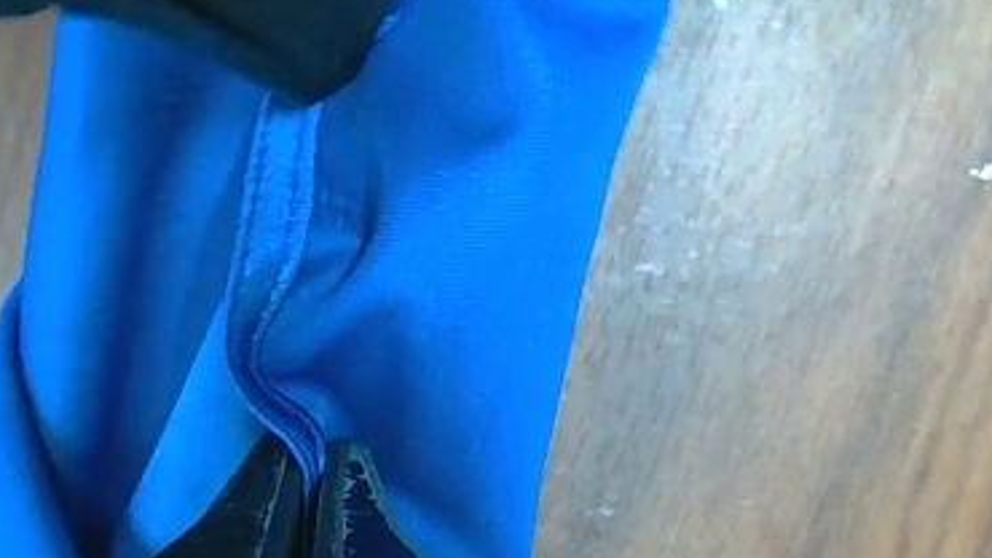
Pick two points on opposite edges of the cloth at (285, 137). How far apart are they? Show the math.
Actual size ≈ 7.8 cm
Edges: (53, 87), (601, 205)
Size in the image = √((601 - 53)² + (205 - 87)²) = 561 px
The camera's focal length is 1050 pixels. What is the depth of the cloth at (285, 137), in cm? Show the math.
Depth = focal length · actual size / size in the image = 1050 · 7.8 / 561 = 14.6 cm
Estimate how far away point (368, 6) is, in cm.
12.8
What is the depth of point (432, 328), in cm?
14.3
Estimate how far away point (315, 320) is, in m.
0.14
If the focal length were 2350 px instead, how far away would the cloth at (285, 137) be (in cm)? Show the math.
Depth = focal length · actual size / size in the image = 2350 · 7.8 / 561 = 32.7 cm
